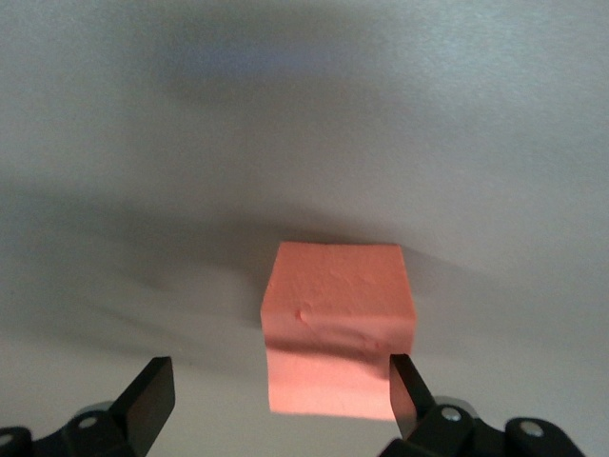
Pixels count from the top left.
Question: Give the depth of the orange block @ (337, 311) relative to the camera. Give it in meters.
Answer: 0.15

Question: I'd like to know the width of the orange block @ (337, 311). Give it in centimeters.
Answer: 6

